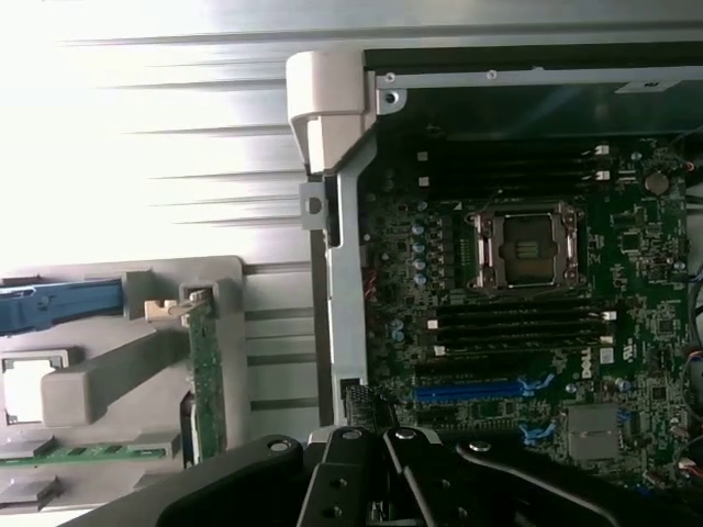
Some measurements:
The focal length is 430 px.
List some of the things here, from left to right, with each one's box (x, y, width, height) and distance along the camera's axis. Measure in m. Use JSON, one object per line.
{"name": "blue plastic part", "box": [0, 280, 123, 56], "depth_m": 0.236}
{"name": "gray plastic block", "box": [0, 437, 56, 23], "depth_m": 0.347}
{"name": "gray plastic block", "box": [0, 474, 60, 38], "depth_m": 0.348}
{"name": "green circuit board", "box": [0, 445, 166, 23], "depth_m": 0.350}
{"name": "gray plastic block", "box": [42, 332, 146, 95], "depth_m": 0.230}
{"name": "gray plastic block", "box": [127, 431, 53, 27], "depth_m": 0.350}
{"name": "gray plastic block", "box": [133, 472, 41, 19], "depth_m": 0.359}
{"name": "green circuit board", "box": [188, 302, 38, 159], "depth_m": 0.312}
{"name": "green circuit board", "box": [359, 139, 330, 347], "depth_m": 0.361}
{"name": "blue plastic part", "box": [414, 381, 109, 22], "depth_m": 0.361}
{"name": "silver CPU chip", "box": [467, 202, 113, 88], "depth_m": 0.361}
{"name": "blue plastic part", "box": [518, 422, 38, 24], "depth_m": 0.354}
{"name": "blue plastic part", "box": [518, 373, 37, 23], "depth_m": 0.353}
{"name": "silver CPU chip", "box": [567, 403, 53, 58], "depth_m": 0.363}

